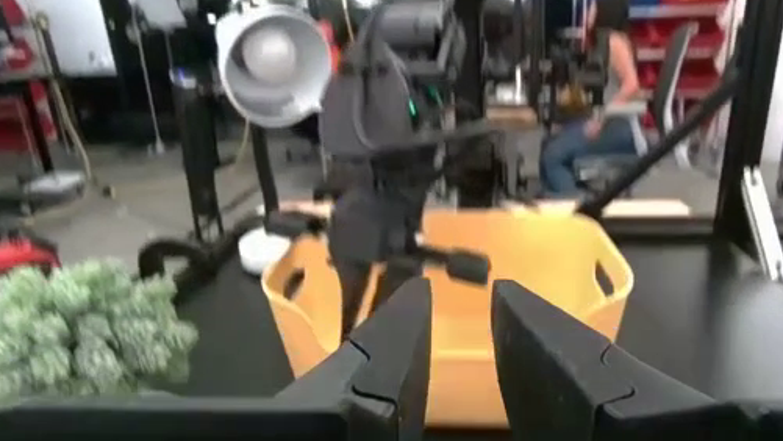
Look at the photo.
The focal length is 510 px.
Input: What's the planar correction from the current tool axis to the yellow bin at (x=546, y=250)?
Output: 12.4 cm right and 16.0 cm down
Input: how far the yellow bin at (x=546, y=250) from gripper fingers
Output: roughly 44.2 cm
